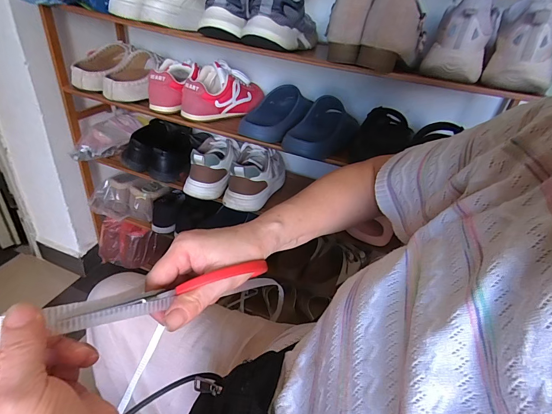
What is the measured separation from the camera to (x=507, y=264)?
0.576ft

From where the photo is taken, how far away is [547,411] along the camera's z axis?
5.26 inches

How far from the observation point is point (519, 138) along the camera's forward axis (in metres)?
0.214

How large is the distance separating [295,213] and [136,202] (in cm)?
69.9

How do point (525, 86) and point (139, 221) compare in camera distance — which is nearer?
point (525, 86)

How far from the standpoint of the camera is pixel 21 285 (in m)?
0.968

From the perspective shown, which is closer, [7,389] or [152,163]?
[7,389]

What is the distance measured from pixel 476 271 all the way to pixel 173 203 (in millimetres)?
840

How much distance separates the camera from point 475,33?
46.3 centimetres

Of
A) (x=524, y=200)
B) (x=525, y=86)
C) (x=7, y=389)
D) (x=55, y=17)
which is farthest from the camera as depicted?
(x=55, y=17)

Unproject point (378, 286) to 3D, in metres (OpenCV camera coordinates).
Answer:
(0.077, 0.059, 0.239)

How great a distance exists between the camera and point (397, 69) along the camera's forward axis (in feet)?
1.696

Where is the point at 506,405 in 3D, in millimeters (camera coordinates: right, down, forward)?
(104, 90, 145)

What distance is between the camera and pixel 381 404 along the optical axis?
18.8 centimetres

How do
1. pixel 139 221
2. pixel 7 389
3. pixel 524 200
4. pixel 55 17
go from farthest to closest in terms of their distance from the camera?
pixel 139 221, pixel 55 17, pixel 524 200, pixel 7 389

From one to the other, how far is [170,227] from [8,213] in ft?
1.774

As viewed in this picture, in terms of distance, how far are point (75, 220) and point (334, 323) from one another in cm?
93.3

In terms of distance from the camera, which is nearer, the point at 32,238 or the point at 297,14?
the point at 297,14

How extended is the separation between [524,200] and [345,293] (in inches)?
5.62

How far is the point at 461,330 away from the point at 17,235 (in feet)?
4.214

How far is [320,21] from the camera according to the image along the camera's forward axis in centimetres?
77.8

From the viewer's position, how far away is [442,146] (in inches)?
11.57

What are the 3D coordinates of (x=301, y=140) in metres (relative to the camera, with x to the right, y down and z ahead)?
(0.047, -0.122, 0.588)
